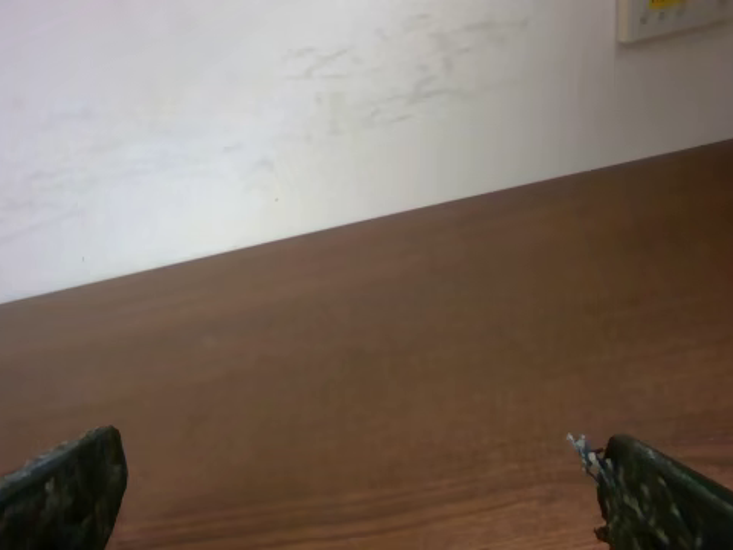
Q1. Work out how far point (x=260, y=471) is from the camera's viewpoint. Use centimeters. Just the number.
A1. 31.9

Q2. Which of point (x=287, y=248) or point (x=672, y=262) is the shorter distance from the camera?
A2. point (x=672, y=262)

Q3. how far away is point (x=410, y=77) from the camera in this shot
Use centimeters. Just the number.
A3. 55.4

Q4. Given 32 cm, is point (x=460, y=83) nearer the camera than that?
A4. No.

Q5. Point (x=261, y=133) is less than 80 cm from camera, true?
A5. Yes.

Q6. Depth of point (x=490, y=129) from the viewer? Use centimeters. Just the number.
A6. 58.9

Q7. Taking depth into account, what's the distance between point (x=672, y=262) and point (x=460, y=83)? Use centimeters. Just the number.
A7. 29.5

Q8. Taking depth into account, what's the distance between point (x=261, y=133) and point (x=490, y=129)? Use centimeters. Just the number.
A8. 27.0

